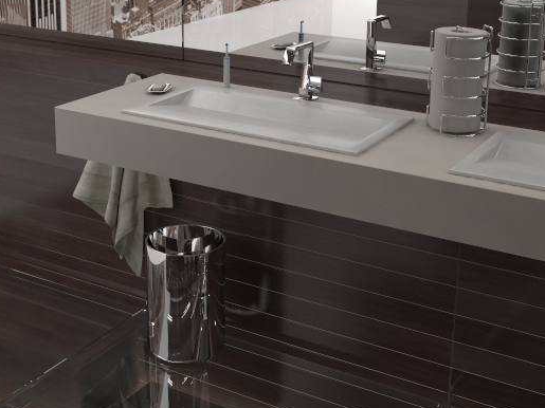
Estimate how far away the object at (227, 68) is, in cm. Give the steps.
Edge pixels: (226, 44), (226, 87)
Physical span ≈ 12.8 cm
Apparent span = 87 − 44 = 43 px
Focal length ≈ 940 px
Distance from the camera = focal length × physical span / apparent span = 940 × 12.8 / 43 = 279.8 cm
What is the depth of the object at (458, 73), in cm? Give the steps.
Edge pixels: (462, 26), (454, 135)
Physical span ≈ 26.9 cm
Apparent span = √((462 − 454)² + (135 − 26)²) = 109 px
Distance from the camera = focal length × physical span / apparent span = 940 × 26.9 / 109 = 232.0 cm
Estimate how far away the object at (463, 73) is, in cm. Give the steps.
Edge pixels: (463, 26), (453, 135)
Physical span ≈ 26.9 cm
Apparent span = √((463 − 453)² + (135 − 26)²) = 109 px
Distance from the camera = focal length × physical span / apparent span = 940 × 26.9 / 109 = 232.0 cm
